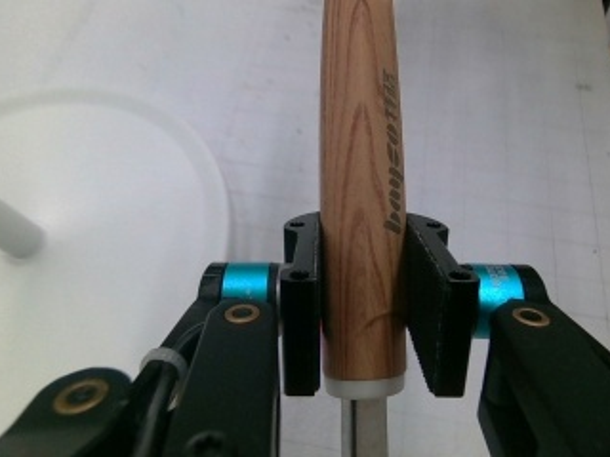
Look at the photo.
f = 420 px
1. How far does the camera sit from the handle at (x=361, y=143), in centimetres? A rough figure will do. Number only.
9
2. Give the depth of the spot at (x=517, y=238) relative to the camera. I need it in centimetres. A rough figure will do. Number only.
21
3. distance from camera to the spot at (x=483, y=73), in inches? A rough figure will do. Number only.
10
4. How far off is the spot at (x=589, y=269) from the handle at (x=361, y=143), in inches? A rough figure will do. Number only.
7
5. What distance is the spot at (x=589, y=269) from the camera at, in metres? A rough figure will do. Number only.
0.21
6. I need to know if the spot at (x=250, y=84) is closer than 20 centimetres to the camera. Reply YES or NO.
NO
